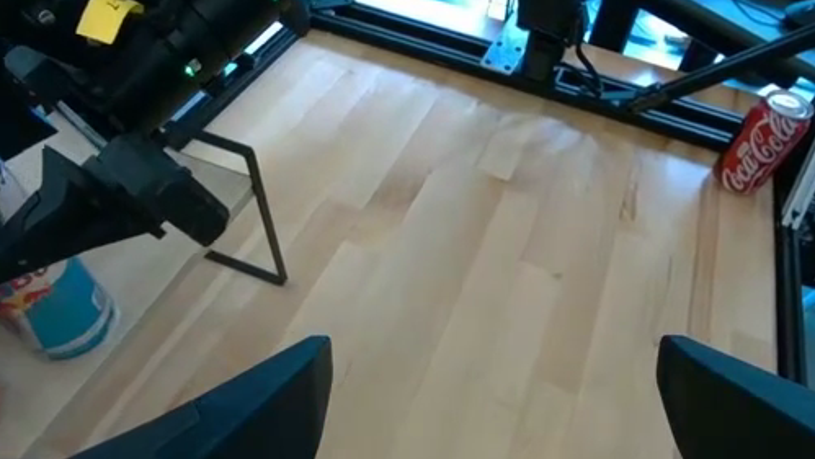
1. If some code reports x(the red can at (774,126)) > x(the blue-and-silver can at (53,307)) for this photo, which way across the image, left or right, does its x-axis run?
Right
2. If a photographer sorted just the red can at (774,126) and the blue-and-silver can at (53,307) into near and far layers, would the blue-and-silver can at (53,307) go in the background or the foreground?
The foreground
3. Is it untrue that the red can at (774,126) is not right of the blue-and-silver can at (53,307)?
Yes
